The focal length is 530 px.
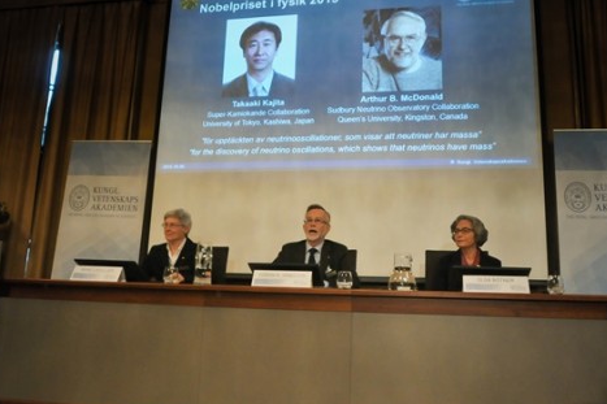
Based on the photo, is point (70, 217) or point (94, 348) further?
point (70, 217)

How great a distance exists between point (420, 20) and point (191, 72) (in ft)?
6.99

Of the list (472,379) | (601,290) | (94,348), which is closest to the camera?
(472,379)

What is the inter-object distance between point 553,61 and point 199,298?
12.4 ft

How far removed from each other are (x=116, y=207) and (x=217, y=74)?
60.2 inches

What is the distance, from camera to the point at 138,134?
5425 mm

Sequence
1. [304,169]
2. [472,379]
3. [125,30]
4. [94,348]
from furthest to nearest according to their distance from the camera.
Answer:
[125,30] > [304,169] > [94,348] > [472,379]

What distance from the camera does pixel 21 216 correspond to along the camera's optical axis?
5.49m

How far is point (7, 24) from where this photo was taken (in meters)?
6.00

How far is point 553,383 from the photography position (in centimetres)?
219

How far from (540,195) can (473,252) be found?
1.03 m

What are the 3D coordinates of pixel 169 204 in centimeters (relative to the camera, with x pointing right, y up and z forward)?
(-121, -2, 484)

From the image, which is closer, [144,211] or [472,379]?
[472,379]

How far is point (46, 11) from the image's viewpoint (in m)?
5.92

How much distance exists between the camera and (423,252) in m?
4.25

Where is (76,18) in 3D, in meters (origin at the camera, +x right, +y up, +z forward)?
(-2.44, 1.97, 5.82)

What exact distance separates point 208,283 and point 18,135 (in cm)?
406

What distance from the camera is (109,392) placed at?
2608mm

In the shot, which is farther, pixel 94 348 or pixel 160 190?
pixel 160 190

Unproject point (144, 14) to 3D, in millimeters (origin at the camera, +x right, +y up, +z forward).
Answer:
(-1657, 1960, 5637)

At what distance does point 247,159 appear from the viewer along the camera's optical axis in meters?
4.71

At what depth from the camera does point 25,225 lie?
17.9 ft

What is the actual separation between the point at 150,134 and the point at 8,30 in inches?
85.9
